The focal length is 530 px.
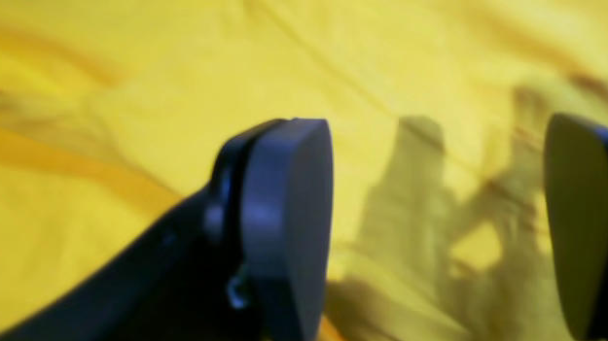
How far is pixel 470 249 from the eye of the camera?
0.666ft

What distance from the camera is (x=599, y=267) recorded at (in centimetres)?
7.6

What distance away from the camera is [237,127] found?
0.758 ft

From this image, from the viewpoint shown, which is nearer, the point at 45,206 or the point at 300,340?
the point at 300,340

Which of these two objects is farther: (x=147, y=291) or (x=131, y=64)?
(x=131, y=64)

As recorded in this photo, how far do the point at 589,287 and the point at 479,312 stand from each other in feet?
0.41

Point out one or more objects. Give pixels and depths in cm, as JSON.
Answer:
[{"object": "wrinkled T-shirt", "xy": [98, 8], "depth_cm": 24.5}]

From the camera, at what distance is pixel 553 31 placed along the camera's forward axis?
0.20 m

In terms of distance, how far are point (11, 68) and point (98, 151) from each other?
0.05 m

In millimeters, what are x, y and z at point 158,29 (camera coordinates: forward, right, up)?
(239, -57, 58)

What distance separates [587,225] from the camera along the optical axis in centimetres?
8.2

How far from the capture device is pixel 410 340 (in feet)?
0.67

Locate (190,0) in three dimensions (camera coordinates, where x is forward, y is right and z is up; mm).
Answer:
(236, -44, 70)

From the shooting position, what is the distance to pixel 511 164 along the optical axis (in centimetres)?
20.0

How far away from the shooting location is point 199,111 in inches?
9.27

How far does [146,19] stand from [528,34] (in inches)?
6.17

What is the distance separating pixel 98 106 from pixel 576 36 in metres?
0.20
